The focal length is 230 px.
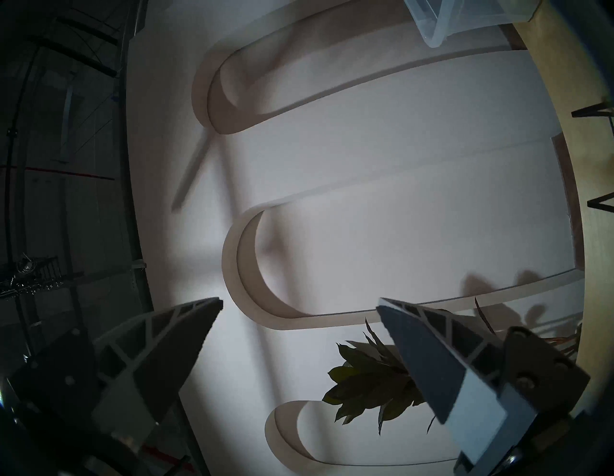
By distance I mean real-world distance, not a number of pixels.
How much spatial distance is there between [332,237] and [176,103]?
1552 mm

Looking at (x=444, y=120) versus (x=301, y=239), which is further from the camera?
(x=301, y=239)

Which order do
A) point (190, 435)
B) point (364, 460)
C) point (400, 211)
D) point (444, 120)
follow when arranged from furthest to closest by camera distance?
point (190, 435) > point (364, 460) > point (400, 211) > point (444, 120)

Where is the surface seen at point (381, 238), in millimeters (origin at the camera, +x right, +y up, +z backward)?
(473, -10, -1391)

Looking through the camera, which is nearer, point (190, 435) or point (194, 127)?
point (194, 127)

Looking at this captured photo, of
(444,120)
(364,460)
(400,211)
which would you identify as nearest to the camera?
(444,120)

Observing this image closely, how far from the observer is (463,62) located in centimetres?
102.5

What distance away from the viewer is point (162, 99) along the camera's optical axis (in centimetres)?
168.0

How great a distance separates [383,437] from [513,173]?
1.89 meters

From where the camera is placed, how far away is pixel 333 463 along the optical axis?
1.55 meters

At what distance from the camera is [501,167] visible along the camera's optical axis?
114.2 cm

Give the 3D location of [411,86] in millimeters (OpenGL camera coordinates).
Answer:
(578, 797, -1125)

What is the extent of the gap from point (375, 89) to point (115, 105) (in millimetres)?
2277

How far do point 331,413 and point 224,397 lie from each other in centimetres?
81.0

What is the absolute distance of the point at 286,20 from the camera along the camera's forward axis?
4.747ft

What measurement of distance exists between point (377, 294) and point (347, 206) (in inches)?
22.59

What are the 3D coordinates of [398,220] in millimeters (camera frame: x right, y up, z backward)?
(563, 96, -1353)

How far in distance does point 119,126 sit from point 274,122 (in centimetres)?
157.1

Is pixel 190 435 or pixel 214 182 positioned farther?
pixel 190 435

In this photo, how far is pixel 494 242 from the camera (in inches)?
46.62

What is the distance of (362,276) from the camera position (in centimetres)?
144.1

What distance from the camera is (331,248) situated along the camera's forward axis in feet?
4.90

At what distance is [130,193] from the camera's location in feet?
5.98
